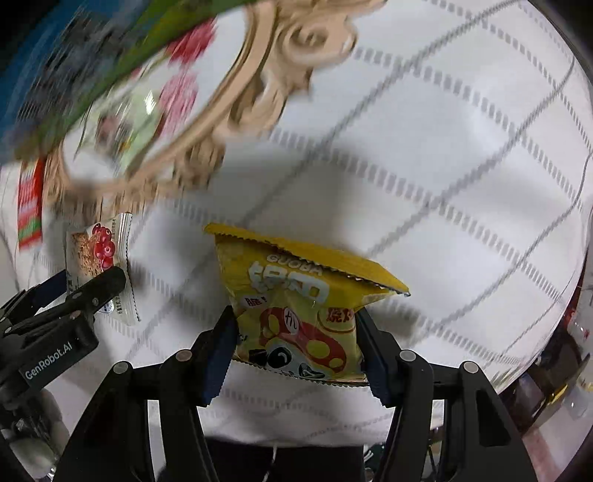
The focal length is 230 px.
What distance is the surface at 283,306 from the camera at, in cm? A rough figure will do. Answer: Around 9 cm.
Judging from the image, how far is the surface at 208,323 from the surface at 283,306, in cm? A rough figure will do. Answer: Best guess: 9 cm.
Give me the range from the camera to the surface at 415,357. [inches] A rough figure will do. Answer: Around 3 in.
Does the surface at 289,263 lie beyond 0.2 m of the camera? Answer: nope
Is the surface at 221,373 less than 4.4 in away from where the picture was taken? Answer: yep
